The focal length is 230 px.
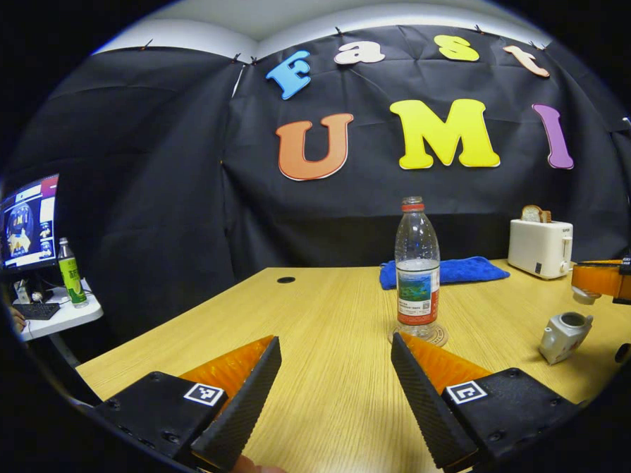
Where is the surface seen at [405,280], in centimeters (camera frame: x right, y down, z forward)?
(10.9, 6.0, 25.3)

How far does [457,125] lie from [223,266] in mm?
1031

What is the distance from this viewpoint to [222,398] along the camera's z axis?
0.06 metres

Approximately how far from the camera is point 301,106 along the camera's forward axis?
76.8 cm

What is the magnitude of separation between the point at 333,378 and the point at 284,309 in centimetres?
22.6

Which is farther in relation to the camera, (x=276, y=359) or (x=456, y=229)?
(x=456, y=229)

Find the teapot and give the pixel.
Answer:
[563, 335]

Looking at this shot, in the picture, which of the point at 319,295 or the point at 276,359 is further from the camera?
the point at 319,295

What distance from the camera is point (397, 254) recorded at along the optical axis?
0.26m

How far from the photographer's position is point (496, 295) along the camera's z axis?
0.33 metres

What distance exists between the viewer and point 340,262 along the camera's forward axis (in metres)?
0.76

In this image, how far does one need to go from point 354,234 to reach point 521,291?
523 mm

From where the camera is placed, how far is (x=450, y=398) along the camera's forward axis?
2.04 inches

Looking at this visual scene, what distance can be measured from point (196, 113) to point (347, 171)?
2.319 ft

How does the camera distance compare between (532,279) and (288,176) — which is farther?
(288,176)

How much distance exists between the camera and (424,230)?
244 mm

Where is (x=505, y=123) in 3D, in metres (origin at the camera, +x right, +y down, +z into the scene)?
(0.656, -0.485, 0.485)

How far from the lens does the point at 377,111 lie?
2.145 ft

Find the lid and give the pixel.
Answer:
[584,294]

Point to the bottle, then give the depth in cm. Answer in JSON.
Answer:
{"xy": [417, 270], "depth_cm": 24.4}
